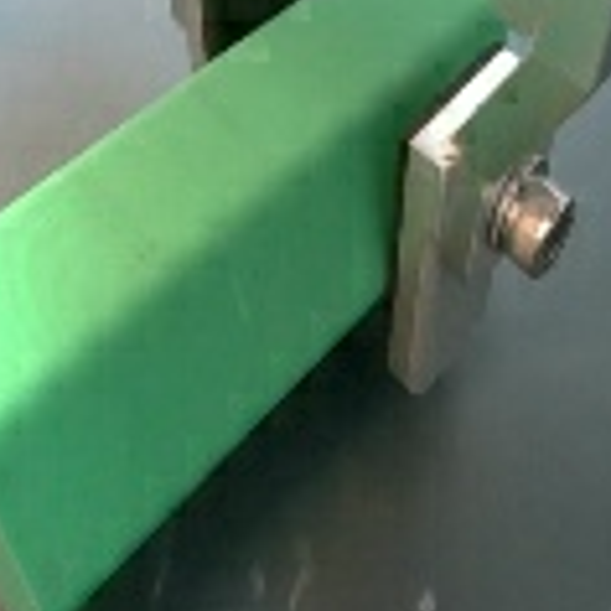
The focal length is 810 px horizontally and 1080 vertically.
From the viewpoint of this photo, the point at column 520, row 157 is 4.8 in away.
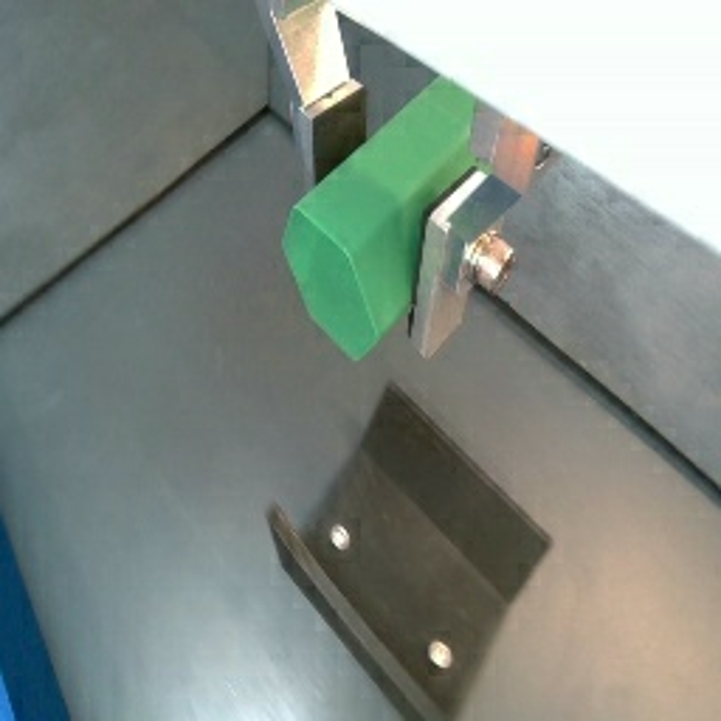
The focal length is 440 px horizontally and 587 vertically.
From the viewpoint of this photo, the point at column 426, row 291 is 4.9 in away.
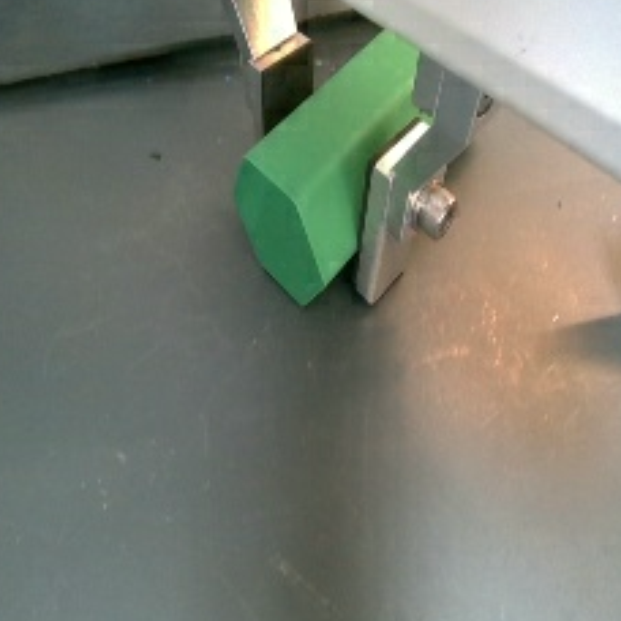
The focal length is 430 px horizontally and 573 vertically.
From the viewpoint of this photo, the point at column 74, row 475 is 4.7 in away.
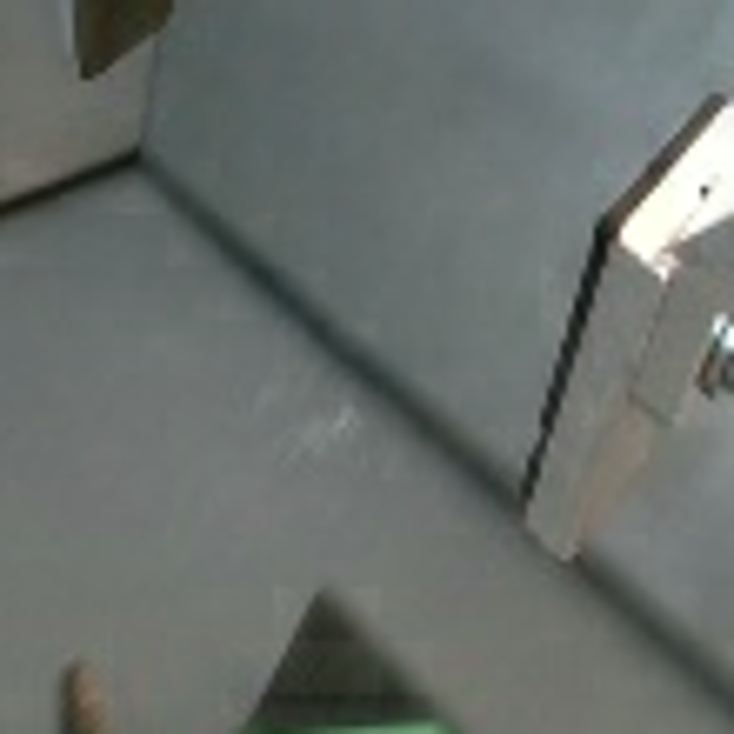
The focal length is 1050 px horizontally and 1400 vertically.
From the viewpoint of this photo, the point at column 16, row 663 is 13.2 in away.
